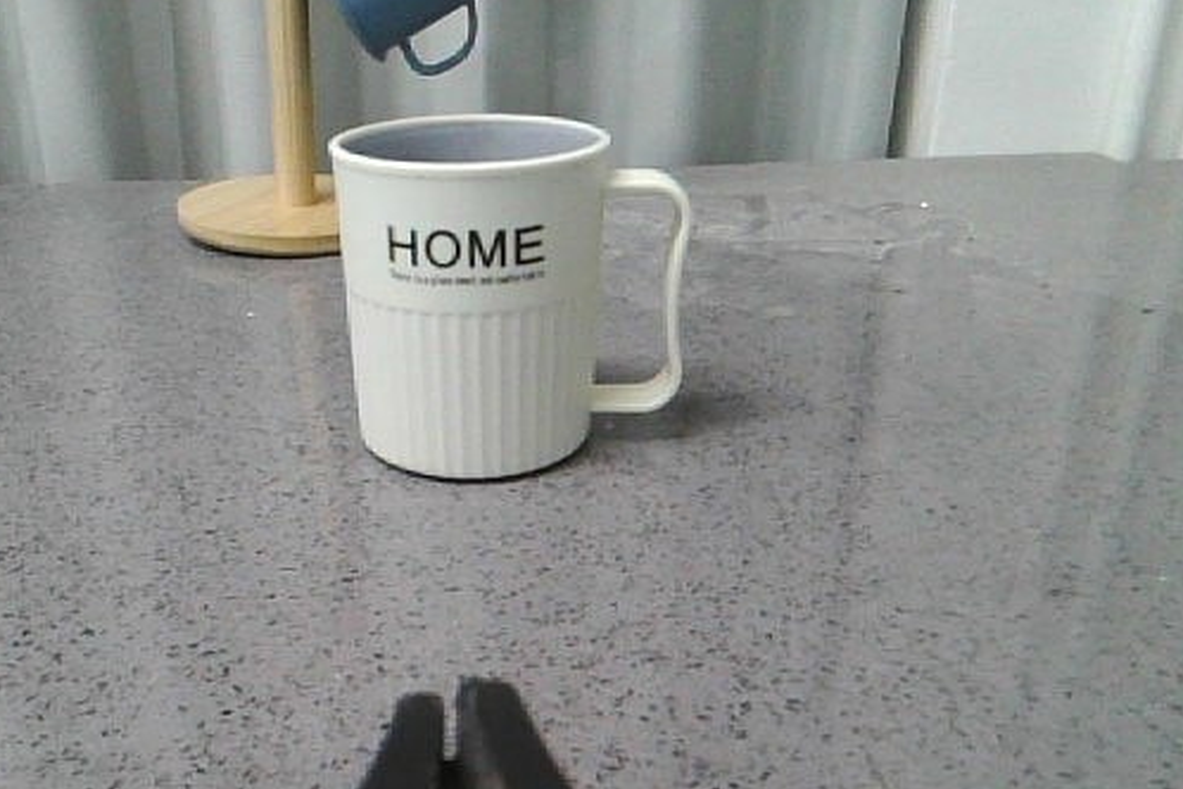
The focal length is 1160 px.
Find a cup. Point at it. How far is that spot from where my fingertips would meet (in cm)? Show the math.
Where the fingertips would meet: pixel (479, 778), depth ≈ 11.7 cm
Cup: pixel (471, 212), depth ≈ 29.9 cm
Forward = object depth - fingertip depth = 29.9 - 11.7 = 18.2 cm
Right of the fingertips ≈ -0.1 cm
Down from the fingertips ≈ -9.6 cm
Straight-line distance = sqrt(forward^2 + right^2 + down^2) = sqrt(18.2^2 + (-0.1)^2 + (-9.6)^2) = 20.6 cm
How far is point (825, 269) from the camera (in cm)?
53.7
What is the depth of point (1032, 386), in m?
0.398
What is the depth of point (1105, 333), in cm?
44.1
